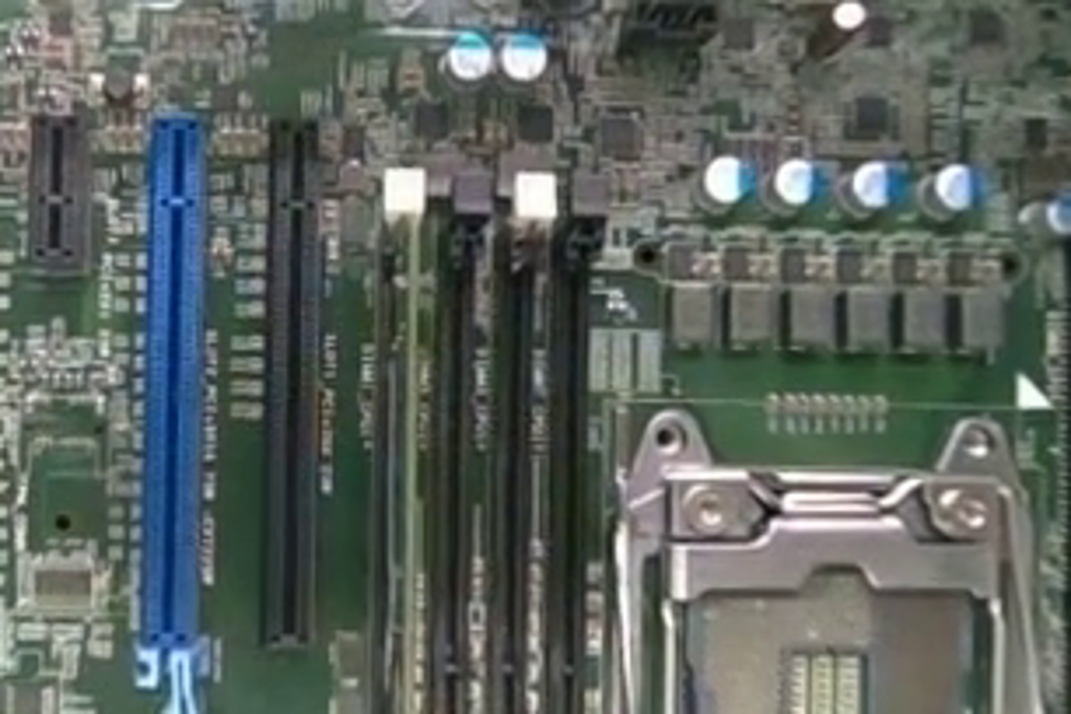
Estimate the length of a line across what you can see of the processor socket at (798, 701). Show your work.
Real size ≈ 7.8 cm
Endpoints: (606, 704), (1037, 699)
Size in the image = √((1037 − 606)² + (704 − 699)²) = 431 px
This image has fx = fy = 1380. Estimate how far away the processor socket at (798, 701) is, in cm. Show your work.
Distance from the camera = focal length × real size / size in the image = 1380 × 7.8 / 431 = 25.0 cm
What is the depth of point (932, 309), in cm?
24.4
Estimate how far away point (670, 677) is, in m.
0.241
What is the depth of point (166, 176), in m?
0.238
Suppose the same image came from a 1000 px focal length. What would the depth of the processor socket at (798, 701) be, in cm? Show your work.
Distance from the camera = focal length × real size / size in the image = 1000 × 7.8 / 431 = 18.1 cm
